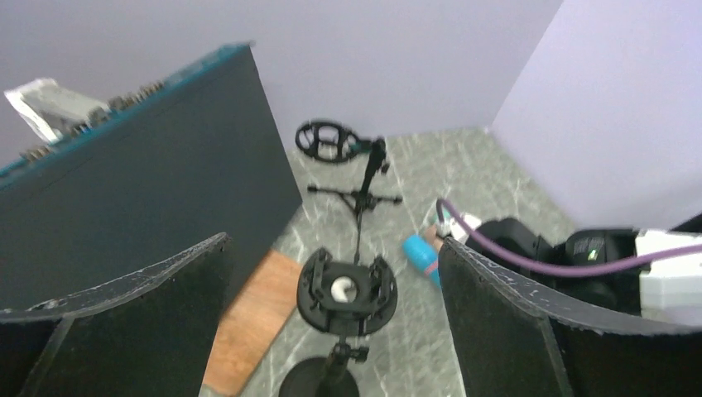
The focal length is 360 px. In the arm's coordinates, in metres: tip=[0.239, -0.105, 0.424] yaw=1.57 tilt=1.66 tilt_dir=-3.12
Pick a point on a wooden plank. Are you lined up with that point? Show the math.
Wooden plank: at (257, 314)
Where the gripper would land if lowered straight down: below the picture
Error right in the picture ≈ -0.057 m
Error up in the picture ≈ 0.157 m
Picture right, in the arm's axes = (cos(yaw), sin(yaw)) = (cos(1.57), sin(1.57)) = (0.001, 1.000)
Picture up, in the arm's axes = (-sin(yaw), cos(yaw)) = (-1.000, 0.001)
Move = error right * picture right + error up * picture up = -0.057 * (0.001, 1.000) + 0.157 * (-1.000, 0.001) = (-0.157, -0.057) m
Target = tip + move = (0.239, -0.105) + (-0.157, -0.057) = (0.082, -0.162) m
Length of the move = sqrt((-0.157)^2 + (-0.057)^2) = 0.167 m
Lined up (within 0.02 m)? 0.167 >= 0.02, so no
